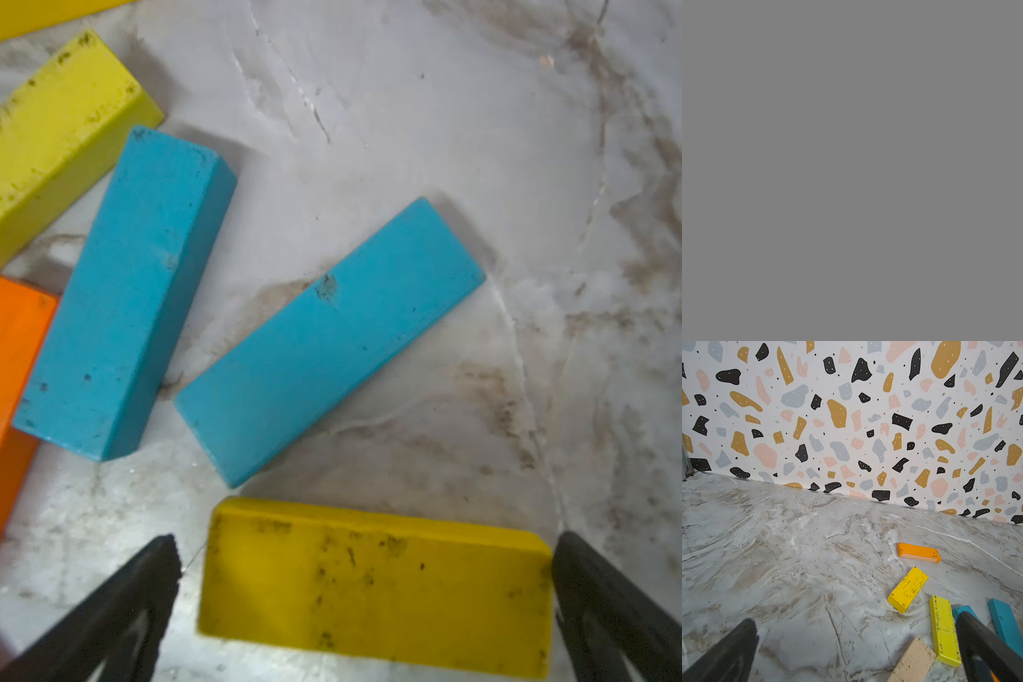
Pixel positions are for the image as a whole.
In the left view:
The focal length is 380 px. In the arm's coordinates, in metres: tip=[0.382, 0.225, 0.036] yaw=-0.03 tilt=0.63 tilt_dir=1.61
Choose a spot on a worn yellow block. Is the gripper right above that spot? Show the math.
Worn yellow block: at (378, 602)
Where the gripper would land: (369, 556)
Error right in the image ~ 0.002 m
Error up in the image ~ -0.009 m
Image right, in the arm's axes = (cos(yaw), sin(yaw)) = (cos(-0.03), sin(-0.03)) = (1.000, -0.030)
Image up, in the arm's axes = (-sin(yaw), cos(yaw)) = (0.030, 1.000)
Move = error right * image right + error up * image up = 0.002 * (1.000, -0.030) + (-0.009) * (0.030, 1.000) = (0.002, -0.009) m
New position = tip + move = (0.382, 0.225) + (0.002, -0.009) = (0.384, 0.216) m
Length of the move = sqrt(0.002**2 + (-0.009)**2) = 0.009 m
Lined up (within 0.02 m)? 0.009 < 0.02, so yes
